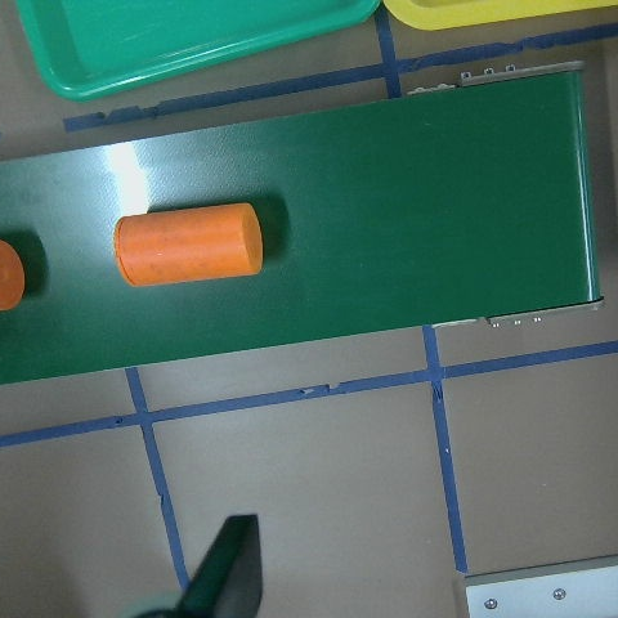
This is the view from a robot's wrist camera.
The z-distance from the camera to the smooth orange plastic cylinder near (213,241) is 36.7 cm.
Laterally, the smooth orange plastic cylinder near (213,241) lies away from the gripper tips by 12.3 cm to the left.
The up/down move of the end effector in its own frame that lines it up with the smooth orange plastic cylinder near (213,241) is 7.6 cm up.
